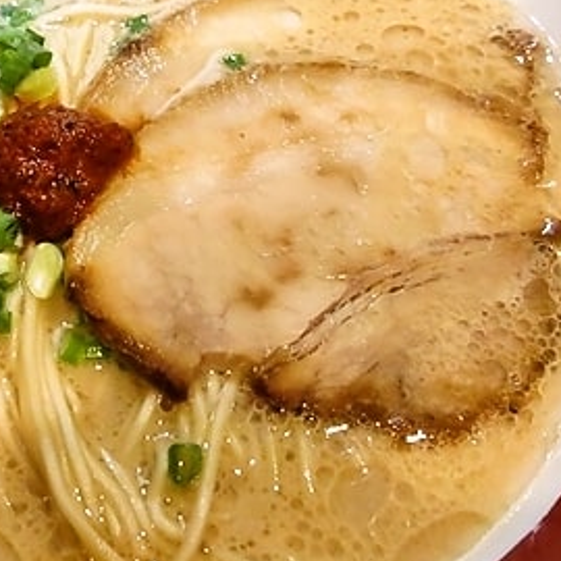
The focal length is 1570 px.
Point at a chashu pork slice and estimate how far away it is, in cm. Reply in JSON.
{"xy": [287, 208], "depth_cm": 23.2}
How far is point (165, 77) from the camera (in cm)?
25.5
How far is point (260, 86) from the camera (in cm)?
24.5
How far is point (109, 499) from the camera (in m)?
0.21
